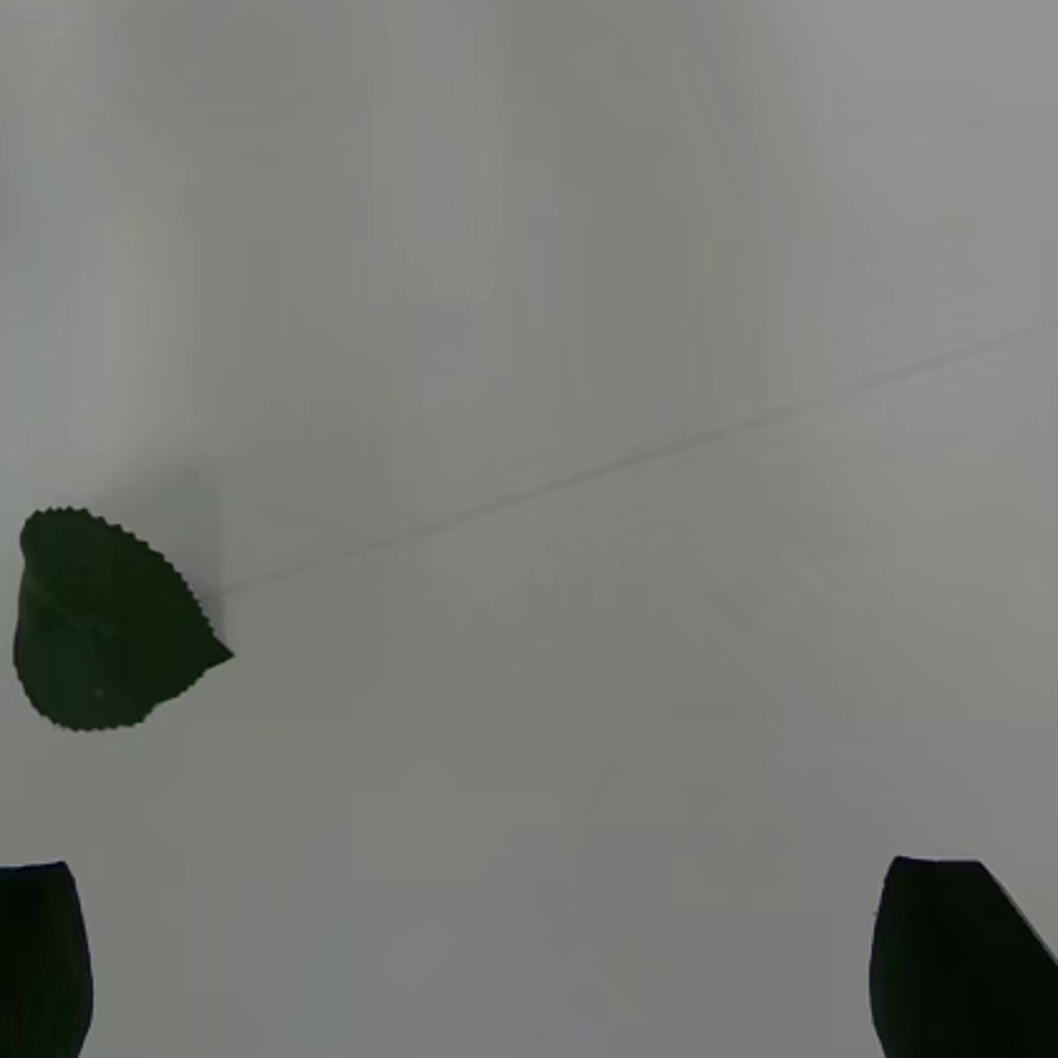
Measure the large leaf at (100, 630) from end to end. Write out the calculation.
Actual size ≈ 9.4 cm
Opposite edges: (28, 522), (152, 708)
Size in the image = sqrt((152 - 28)^2 + (708 - 522)^2) = 224 px
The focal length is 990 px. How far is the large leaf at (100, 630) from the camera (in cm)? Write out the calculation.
Depth = focal length * actual size / size in the image = 990 * 9.4 / 224 = 41.5 cm
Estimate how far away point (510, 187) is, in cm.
45.4
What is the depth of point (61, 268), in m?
0.51
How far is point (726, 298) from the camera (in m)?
0.40
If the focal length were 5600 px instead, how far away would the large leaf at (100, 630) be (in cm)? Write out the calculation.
Depth = focal length * actual size / size in the image = 5600 * 9.4 / 224 = 235.0 cm
